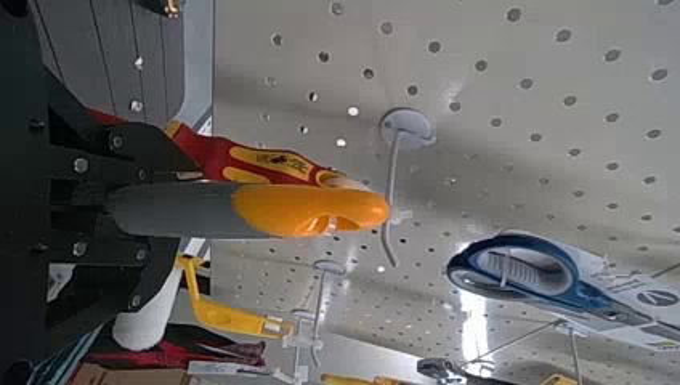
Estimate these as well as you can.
The distance between the lens and point 470,117 is 222 millimeters.
From where the picture was taken, the red-and-yellow screwdriver @ 276,162 is about 172 millimeters away.
Looking at point 182,137 and point 374,326, the camera sits closer to point 182,137.
The nearer to the camera, of point 538,109 and point 167,302, is point 538,109.
The estimated depth of point 273,87 from the camera is 231 millimeters.
